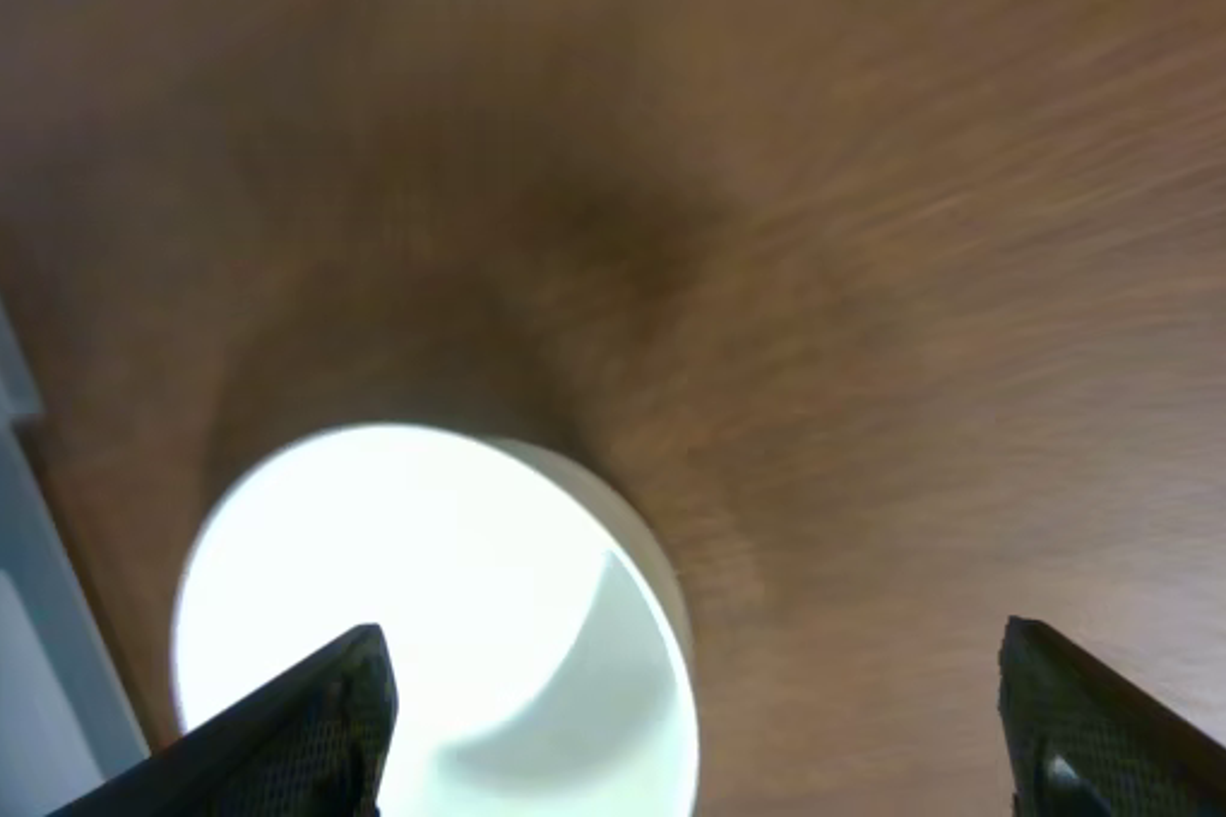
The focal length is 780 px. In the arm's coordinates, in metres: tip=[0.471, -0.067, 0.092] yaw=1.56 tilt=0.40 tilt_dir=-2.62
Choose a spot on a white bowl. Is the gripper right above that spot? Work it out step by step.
White bowl: at (443, 537)
Going straight down, the gripper lands at: (766, 494)
Gap right in the picture: about -0.084 m
Gap up in the picture: about -0.016 m
Picture right, in the arm's axes = (cos(yaw), sin(yaw)) = (cos(1.56), sin(1.56)) = (0.011, 1.000)
Picture up, in the arm's axes = (-sin(yaw), cos(yaw)) = (-1.000, 0.011)
Move = gap right * picture right + gap up * picture up = -0.084 * (0.011, 1.000) + (-0.016) * (-1.000, 0.011) = (0.015, -0.084) m
Target = tip + move = (0.471, -0.067) + (0.015, -0.084) = (0.486, -0.151) m
Length of the move = sqrt(0.015^2 + (-0.084)^2) = 0.085 m
Lined up (within 0.02 m)? 0.085 >= 0.02, so no
